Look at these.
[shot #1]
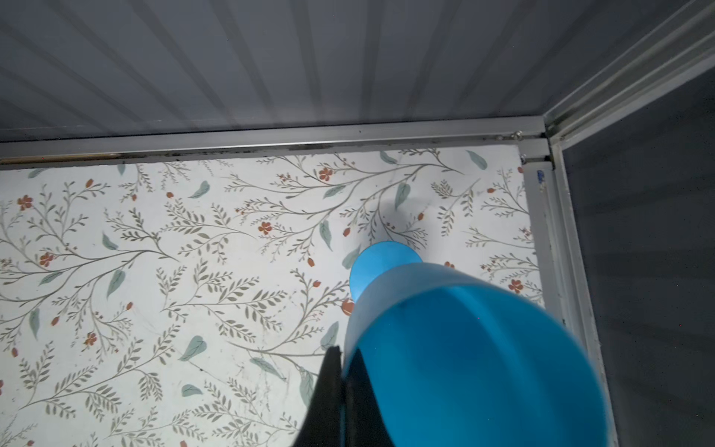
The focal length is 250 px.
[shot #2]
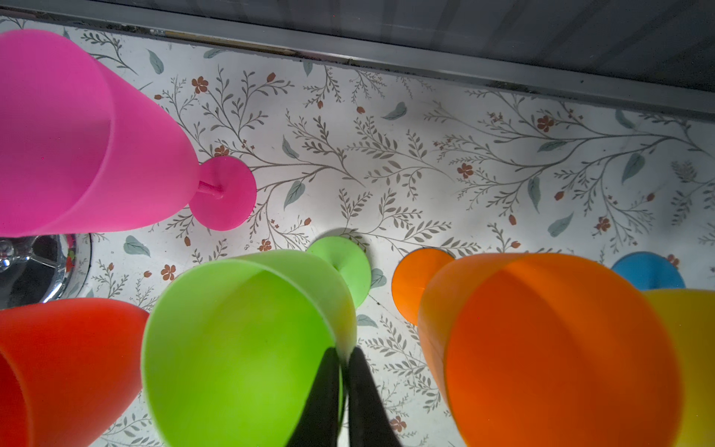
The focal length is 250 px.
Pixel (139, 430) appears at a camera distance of 26.2 centimetres.
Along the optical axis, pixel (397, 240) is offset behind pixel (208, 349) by 14.2 centimetres.
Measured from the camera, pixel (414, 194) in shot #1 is 29.6 centimetres away.
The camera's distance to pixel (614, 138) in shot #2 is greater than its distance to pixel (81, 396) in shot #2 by 13.7 centimetres.
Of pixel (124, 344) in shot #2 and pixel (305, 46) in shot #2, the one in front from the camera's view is pixel (124, 344) in shot #2.
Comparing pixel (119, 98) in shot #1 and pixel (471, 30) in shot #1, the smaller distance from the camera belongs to pixel (471, 30) in shot #1.
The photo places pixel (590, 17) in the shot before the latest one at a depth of 19.9 centimetres.
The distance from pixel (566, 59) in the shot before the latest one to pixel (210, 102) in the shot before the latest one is 36.9 centimetres.
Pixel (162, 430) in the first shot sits 26.1 centimetres from the camera.
